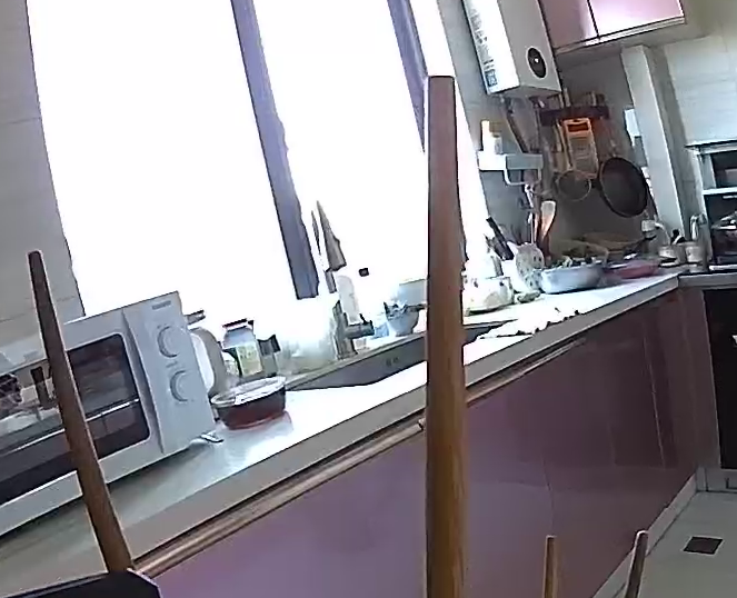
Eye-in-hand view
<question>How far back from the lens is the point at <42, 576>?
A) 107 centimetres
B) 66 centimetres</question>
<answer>B</answer>
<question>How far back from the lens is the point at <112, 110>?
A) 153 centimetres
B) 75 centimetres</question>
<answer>A</answer>
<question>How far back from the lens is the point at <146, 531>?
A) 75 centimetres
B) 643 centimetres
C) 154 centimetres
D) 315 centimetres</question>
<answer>A</answer>
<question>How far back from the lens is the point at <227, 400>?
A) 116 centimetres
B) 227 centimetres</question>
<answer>A</answer>
